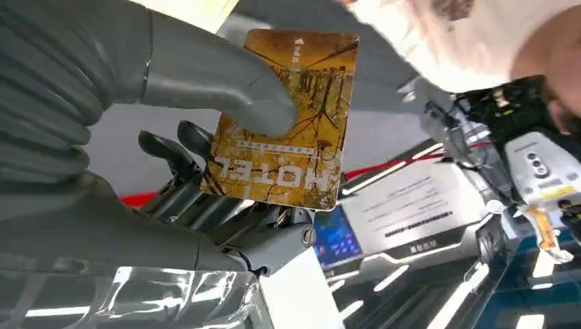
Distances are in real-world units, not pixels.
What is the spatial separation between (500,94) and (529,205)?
0.53 m

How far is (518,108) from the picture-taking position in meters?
1.31

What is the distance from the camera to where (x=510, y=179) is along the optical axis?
54.12 inches

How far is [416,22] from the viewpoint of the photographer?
0.60m

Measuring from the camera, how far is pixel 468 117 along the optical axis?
1.49 meters

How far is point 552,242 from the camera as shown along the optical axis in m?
1.25

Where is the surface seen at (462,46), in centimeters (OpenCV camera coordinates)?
(34.1, -23.9, 58.3)

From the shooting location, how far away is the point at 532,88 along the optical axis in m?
1.27

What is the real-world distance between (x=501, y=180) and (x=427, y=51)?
3.672ft

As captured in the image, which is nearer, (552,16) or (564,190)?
(552,16)

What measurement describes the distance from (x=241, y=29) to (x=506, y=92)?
1.34 m

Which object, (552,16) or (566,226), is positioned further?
(566,226)

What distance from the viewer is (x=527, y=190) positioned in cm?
127.9

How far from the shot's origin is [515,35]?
1.730 ft

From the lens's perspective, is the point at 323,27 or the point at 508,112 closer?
the point at 508,112

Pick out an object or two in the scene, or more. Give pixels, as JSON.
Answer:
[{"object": "golden-brown card", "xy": [317, 129]}]

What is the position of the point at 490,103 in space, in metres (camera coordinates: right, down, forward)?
(0.960, -0.306, 1.417)

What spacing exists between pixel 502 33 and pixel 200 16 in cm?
54.3
